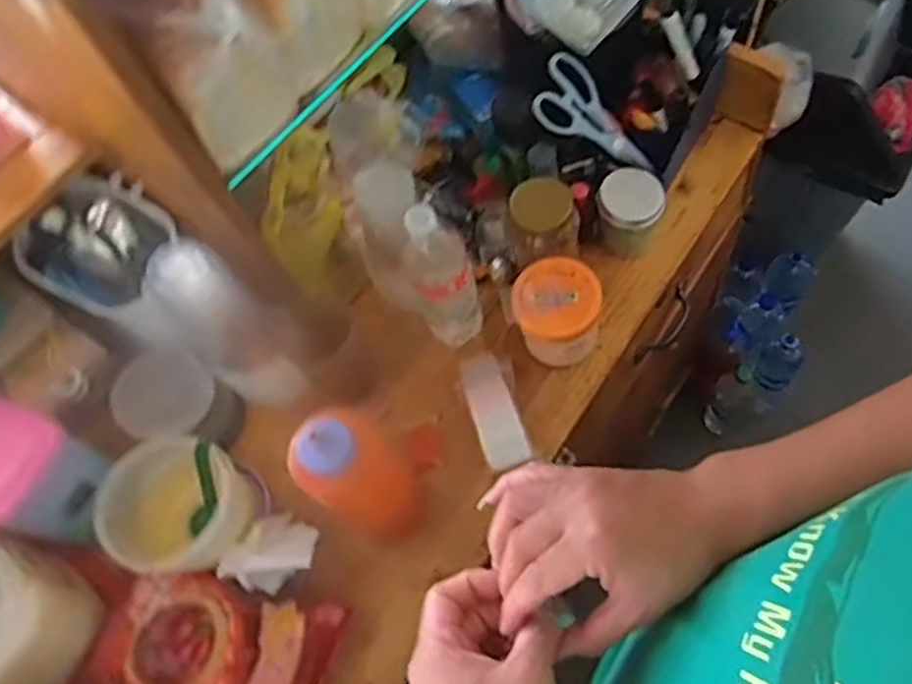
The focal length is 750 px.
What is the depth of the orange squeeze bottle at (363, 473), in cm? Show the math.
Endpoints: (298, 427), (422, 519)
Real size ~ 13.1 cm
Size in pixels = sqrt((422 - 298)**2 + (519 - 427)**2) = 154 px
Depth = focal length * real size / size in pixels = 750 * 13.1 / 154 = 63.8 cm
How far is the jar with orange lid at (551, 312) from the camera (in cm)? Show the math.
Endpoints: (556, 256), (556, 367)
Real size ~ 11.6 cm
Size in pixels = 367 - 256 = 111 px
Depth = focal length * real size / size in pixels = 750 * 11.6 / 111 = 78.4 cm
